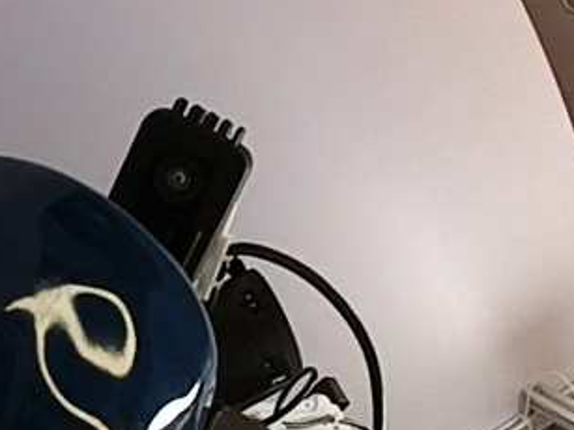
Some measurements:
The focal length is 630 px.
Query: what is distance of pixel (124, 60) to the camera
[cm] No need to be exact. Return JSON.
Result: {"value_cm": 68}
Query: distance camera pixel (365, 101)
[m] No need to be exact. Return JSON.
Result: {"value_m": 0.75}
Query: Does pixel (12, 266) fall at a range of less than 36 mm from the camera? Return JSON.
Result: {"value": false}
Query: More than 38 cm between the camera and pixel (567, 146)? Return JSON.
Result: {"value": true}
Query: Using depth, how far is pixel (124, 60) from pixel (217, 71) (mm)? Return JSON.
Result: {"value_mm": 107}
